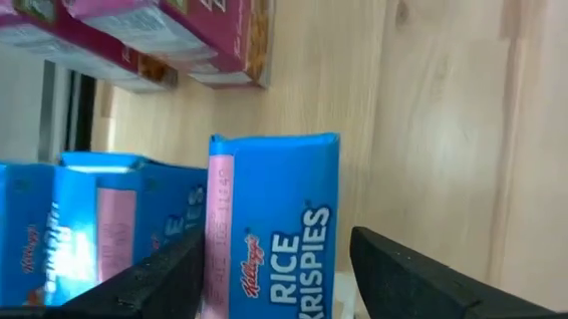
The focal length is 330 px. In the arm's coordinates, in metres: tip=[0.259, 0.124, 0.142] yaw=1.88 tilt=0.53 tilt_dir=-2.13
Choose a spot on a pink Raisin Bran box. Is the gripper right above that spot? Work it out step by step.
Pink Raisin Bran box: pixel (33, 25)
Spot straight below the gripper: (279, 240)
Gap right in the image ~ -0.107 m
Gap up in the image ~ 0.090 m
Image right, in the arm's axes = (cos(yaw), sin(yaw)) = (cos(1.88), sin(1.88)) = (-0.304, 0.953)
Image up, in the arm's axes = (-sin(yaw), cos(yaw)) = (-0.953, -0.304)
Move = gap right * image right + gap up * image up = -0.107 * (-0.304, 0.953) + 0.090 * (-0.953, -0.304) = (-0.053, -0.129) m
New position = tip + move = (0.259, 0.124) + (-0.053, -0.129) = (0.206, -0.005) m
Length of the move = sqrt((-0.053)**2 + (-0.129)**2) = 0.139 m
Lined up (within 0.02 m)? 0.139 >= 0.02, so no
